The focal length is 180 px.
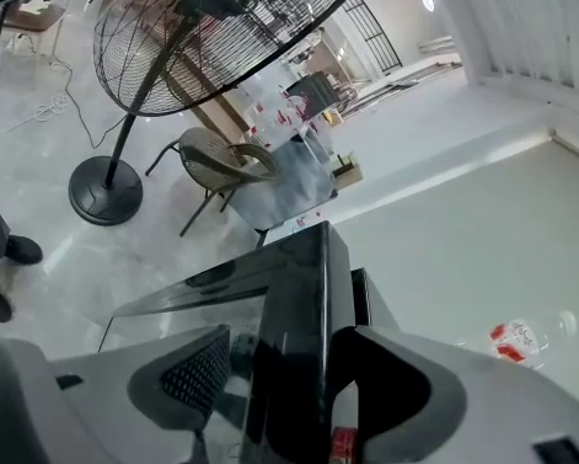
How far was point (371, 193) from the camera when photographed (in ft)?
4.183

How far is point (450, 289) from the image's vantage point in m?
0.663

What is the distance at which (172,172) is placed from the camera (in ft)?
3.817

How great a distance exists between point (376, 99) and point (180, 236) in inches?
212.48

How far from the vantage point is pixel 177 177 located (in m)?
1.189

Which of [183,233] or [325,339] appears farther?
[183,233]

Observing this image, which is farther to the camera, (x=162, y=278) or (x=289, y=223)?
(x=289, y=223)

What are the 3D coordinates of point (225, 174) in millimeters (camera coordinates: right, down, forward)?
(-290, -263, 806)

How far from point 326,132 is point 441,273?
99.45 inches

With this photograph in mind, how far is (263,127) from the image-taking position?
5.559 feet

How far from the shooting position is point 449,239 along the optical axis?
81.7 centimetres

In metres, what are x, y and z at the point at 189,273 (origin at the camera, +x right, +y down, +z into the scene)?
(-0.601, 0.248, 1.029)

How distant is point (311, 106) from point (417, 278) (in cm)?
235.0

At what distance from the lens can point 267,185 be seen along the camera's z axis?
137.1 centimetres

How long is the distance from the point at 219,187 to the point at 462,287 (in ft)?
4.199

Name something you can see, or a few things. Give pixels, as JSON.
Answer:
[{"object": "red can", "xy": [343, 449]}, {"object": "glossy black fridge door", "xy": [290, 387]}]

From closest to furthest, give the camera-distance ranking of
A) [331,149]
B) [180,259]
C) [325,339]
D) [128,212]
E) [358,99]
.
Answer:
[325,339], [128,212], [180,259], [331,149], [358,99]

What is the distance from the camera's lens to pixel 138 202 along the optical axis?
2.847ft
